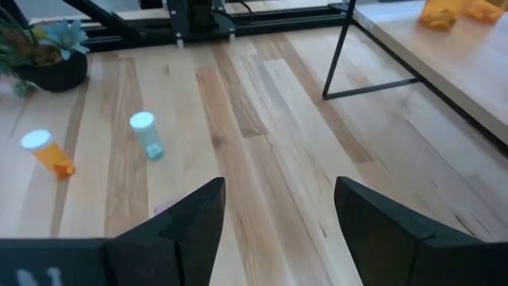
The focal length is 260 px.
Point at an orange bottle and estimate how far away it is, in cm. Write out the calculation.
Position in the image: (37, 142)
Edge pixels: (29, 133), (71, 174)
Size in the image = sqrt((71 - 29)^2 + (174 - 133)^2) = 59 px
Real size ≈ 6.5 cm
Depth = focal length * real size / size in the image = 260 * 6.5 / 59 = 28.6 cm
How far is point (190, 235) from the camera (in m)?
0.07
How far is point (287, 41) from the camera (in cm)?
55.5
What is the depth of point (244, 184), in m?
0.32
